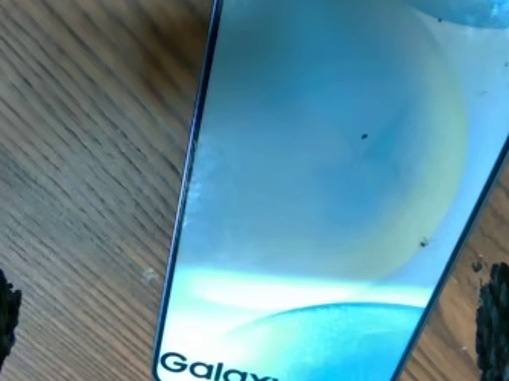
Is the phone located at x=397, y=2 positioned to the left or right of the gripper in this frame? Format: JSON
Answer: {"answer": "right"}
Compute the distance along the gripper's forward axis from the finger tips to the phone located at x=397, y=2. I need it in centimetres. Format: JSON
Answer: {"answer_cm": 3.5}
